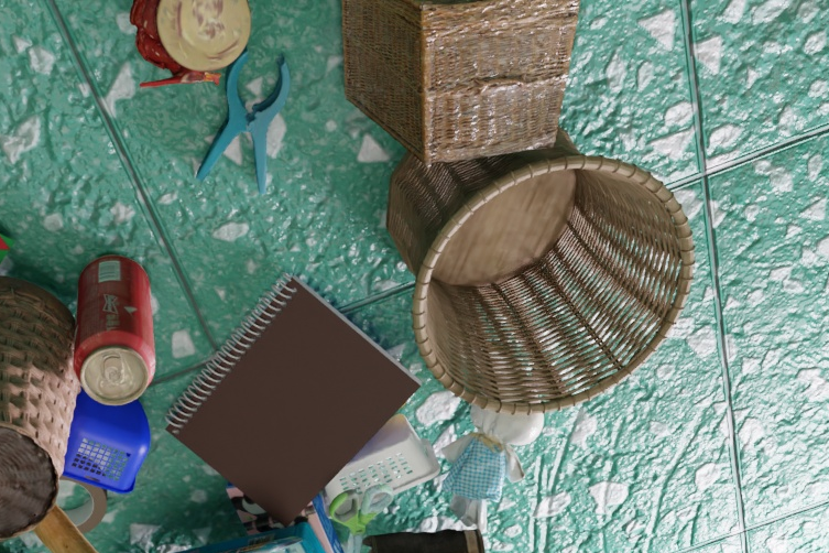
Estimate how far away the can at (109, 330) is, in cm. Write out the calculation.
Edge pixels: (114, 255), (114, 405)
Actual size: about 13.0 cm
Apparent size = 405 - 255 = 150 px
Focal length: about 1010 px
Depth = focal length * actual size / apparent size = 1010 * 13.0 / 150 = 87.5 cm
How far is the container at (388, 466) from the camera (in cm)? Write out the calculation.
Edge pixels: (327, 508), (410, 424)
Actual size: about 12.5 cm
Apparent size = sqrt((410 - 327)^2 + (508 - 424)^2) = 118 px
Depth = focal length * actual size / apparent size = 1010 * 12.5 / 118 = 107.0 cm
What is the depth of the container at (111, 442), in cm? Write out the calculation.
Edge pixels: (135, 401), (119, 493)
Actual size: about 9.0 cm
Apparent size = sqrt((135 - 119)^2 + (493 - 401)^2) = 93 px
Depth = focal length * actual size / apparent size = 1010 * 9.0 / 93 = 97.7 cm
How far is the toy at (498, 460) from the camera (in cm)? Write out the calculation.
Edge pixels: (540, 411), (464, 524)
Actual size: about 14.1 cm
Apparent size = sqrt((540 - 464)^2 + (524 - 411)^2) = 136 px
Depth = focal length * actual size / apparent size = 1010 * 14.1 / 136 = 104.7 cm
